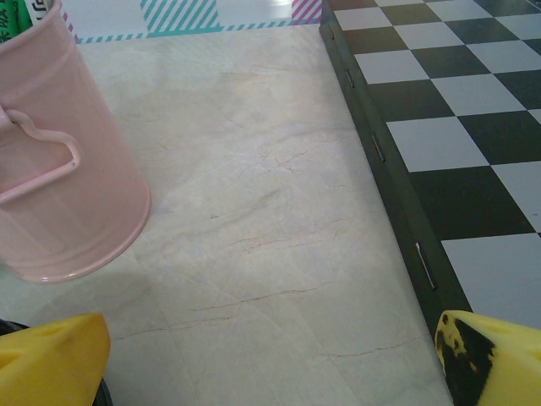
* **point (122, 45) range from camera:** 365 mm
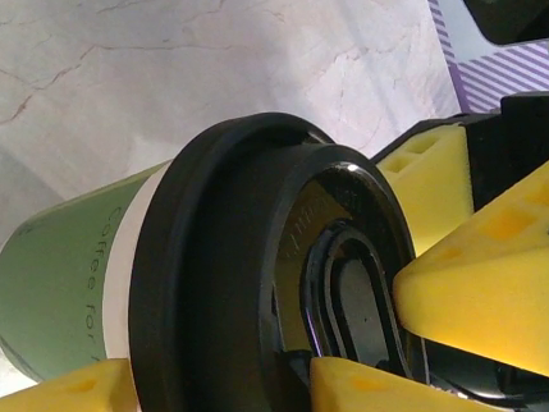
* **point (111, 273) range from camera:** 102 mm
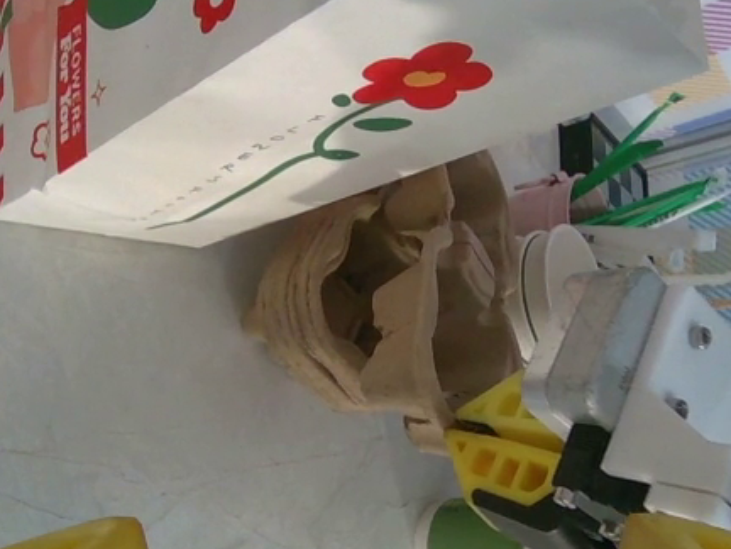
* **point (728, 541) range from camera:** 78 mm
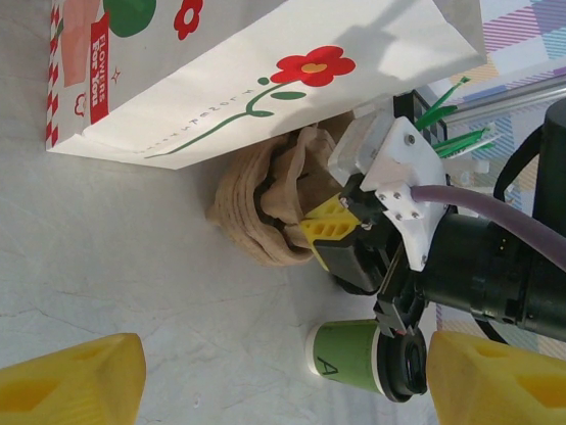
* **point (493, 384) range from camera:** 67 mm
